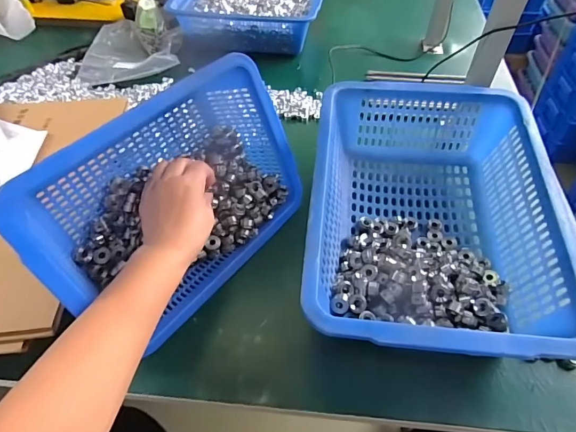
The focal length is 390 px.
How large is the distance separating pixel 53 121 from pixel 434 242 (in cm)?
60.6

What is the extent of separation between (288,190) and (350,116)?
14.1 centimetres

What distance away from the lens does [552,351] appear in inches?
12.78

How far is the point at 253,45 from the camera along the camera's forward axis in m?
0.818

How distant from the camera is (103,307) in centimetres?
34.8

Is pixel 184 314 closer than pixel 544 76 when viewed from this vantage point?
Yes

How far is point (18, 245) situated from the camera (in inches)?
13.33

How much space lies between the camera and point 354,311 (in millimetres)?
423

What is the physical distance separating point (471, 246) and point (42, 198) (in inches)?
20.05

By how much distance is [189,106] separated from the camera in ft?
1.695

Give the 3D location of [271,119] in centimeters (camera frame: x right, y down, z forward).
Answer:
(-2.1, -12.3, 49.5)

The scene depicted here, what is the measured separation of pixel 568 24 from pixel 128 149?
2027 mm

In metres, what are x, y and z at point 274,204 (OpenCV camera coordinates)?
(-0.018, -0.017, 0.546)

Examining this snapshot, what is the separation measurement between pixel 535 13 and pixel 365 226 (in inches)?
78.82

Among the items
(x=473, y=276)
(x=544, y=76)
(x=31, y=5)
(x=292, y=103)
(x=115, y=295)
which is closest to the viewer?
(x=115, y=295)

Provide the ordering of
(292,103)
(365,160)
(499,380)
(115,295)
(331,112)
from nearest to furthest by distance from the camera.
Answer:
(115,295) < (499,380) < (331,112) < (365,160) < (292,103)

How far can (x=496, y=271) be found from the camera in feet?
1.560

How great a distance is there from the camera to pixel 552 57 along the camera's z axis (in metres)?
1.798

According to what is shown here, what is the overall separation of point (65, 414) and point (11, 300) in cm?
21.9

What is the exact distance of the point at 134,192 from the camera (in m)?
0.481

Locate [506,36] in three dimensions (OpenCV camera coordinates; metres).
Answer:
(0.294, -0.242, 0.511)

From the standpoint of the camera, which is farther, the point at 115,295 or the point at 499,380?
the point at 499,380

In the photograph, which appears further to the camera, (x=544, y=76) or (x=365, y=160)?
(x=544, y=76)
